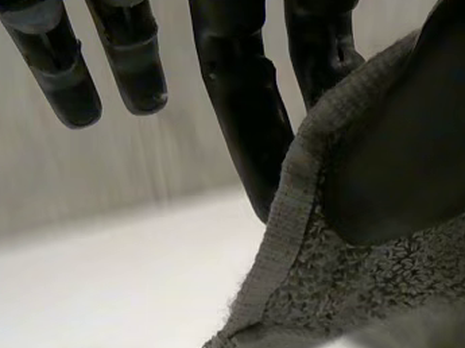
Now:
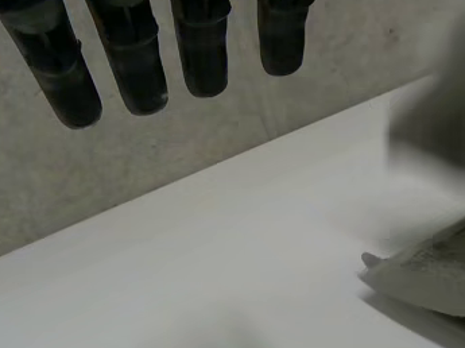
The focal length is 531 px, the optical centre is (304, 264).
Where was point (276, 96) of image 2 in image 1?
[173, 161]
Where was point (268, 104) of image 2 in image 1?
[162, 168]
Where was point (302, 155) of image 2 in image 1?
[184, 234]
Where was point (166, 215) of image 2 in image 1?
[3, 281]
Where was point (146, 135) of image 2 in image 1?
[8, 180]
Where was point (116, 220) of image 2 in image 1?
out of view
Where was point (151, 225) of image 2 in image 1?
out of view
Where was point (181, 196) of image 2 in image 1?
[33, 258]
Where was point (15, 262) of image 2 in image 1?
out of view
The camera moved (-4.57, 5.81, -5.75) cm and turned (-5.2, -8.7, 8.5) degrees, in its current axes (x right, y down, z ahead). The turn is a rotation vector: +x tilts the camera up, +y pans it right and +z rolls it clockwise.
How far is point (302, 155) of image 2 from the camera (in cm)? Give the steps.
Same point in image 1: (184, 234)
Lens distortion: small
Corrected for the turn = (184, 234) rotated by (5.2, 8.7, -8.5) degrees = (259, 199)
Disparity in y = 199 - 155 = 44 px
Pixels from centre = 199 - 264 = -65 px
Depth = (focal length * move down - pixels from centre * move ahead) / disparity = (531 * 5.81 - (-65) * (-5.75)) / 44 = (3085.11 - 373.75) / 44 = 2711.36 / 44 = 61.6 cm
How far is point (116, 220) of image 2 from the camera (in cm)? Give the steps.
Same point in image 1: out of view, so can't triangulate
Depth ~ 59.9 cm
